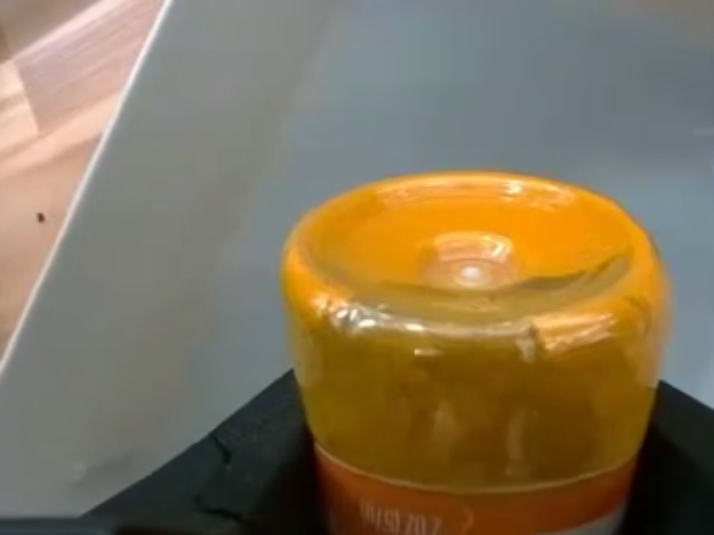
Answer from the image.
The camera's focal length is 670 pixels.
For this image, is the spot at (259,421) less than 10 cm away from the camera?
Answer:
Yes
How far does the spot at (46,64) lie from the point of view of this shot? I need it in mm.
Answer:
About 210 mm
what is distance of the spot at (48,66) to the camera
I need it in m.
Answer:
About 0.209 m
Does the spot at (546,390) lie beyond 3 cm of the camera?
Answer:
Yes
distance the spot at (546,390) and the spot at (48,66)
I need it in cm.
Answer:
About 20.0 cm
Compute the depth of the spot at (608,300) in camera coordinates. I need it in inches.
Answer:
About 2.6 in
